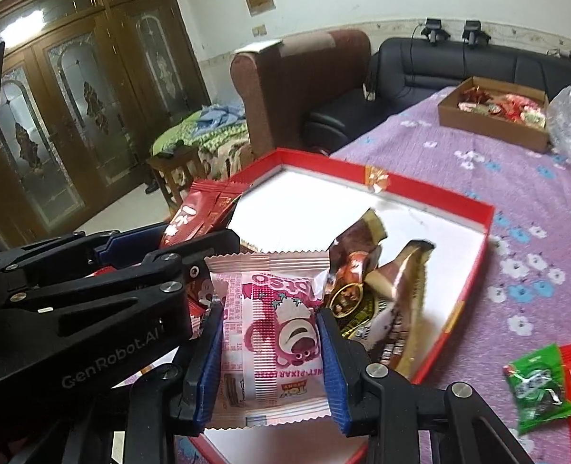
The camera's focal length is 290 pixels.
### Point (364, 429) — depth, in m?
About 0.061 m.

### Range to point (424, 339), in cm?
About 16.3 cm.

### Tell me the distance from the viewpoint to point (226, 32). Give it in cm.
About 238.2 cm.

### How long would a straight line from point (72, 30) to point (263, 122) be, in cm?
About 239.4 cm.

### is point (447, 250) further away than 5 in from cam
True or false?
True.

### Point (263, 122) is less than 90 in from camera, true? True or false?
True.

